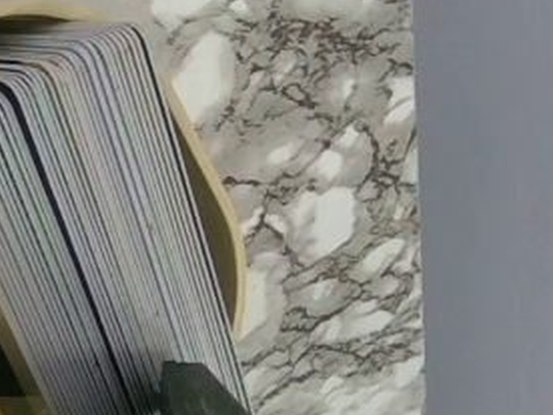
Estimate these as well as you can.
Input: Pixel (93, 73) — depth? Measure in mm.
Output: 131 millimetres
Input: In this picture, how far from the camera is pixel (317, 253)? Measure in mm.
Output: 271 millimetres
Input: Let me know the depth of pixel (459, 235). Measure in mm.
Output: 340 millimetres
Input: Seen from the camera, which is farther off, pixel (315, 281) or pixel (85, 181)?
Output: Pixel (315, 281)
Input: Work out how far pixel (29, 21) is from the camera's viewpoint. Measure in mm.
Output: 143 millimetres
Input: Guess how far pixel (21, 197) is from the lens. Measure in mm.
Output: 125 millimetres
Input: I'd like to know the distance between pixel (315, 281) and pixel (21, 197). Measure in mm.
Output: 158 millimetres
